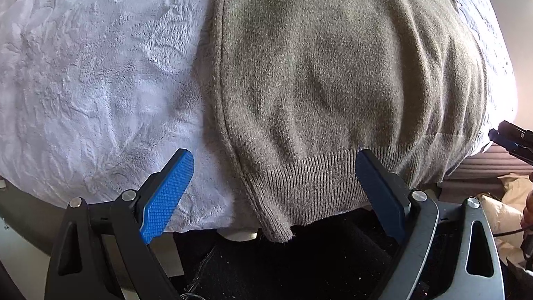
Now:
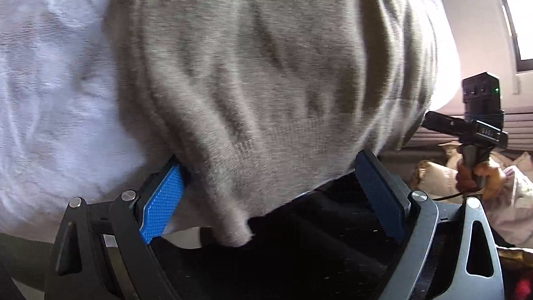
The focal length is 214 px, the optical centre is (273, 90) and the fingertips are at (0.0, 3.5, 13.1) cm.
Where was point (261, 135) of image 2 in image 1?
[307, 160]
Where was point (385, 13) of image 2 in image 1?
[424, 55]
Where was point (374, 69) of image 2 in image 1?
[409, 109]
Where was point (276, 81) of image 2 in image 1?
[324, 119]
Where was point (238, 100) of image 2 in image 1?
[290, 133]
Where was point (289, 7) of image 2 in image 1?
[336, 60]
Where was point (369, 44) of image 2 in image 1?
[405, 86]
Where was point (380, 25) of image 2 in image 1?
[417, 68]
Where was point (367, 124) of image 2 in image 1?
[403, 157]
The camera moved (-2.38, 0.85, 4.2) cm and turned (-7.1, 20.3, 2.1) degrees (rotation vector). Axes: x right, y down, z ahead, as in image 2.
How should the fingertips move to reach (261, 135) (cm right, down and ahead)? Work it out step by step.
Same point in image 1: (307, 160)
Lens distortion: too large to triangulate
Depth by eye: about 12.8 cm
Right of the camera = (x - centre x) * depth / focal length = (261 - 273) * 12.8 / 214 = -0.7 cm
Down from the camera = (y - centre y) * depth / focal length = (135 - 90) * 12.8 / 214 = 2.7 cm
From the fingertips = (right, down, depth) - fingertips = (-0.7, 2.7, 12.8) - (0.0, 3.5, 13.1) = (-0.7, -0.8, -0.3) cm
Would closing now pinch that exact spot? yes
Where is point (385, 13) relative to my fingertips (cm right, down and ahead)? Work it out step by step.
Same point in image 1: (424, 55)
Lens distortion: too large to triangulate
Depth by eye: about 17.1 cm
Right of the camera: about 10.4 cm
Down from the camera: about -7.3 cm
From the fingertips = (right, down, depth) - fingertips = (10.4, -7.3, 17.1) - (0.0, 3.5, 13.1) = (10.4, -10.8, 4.0) cm
Would closing now pinch that exact spot? no
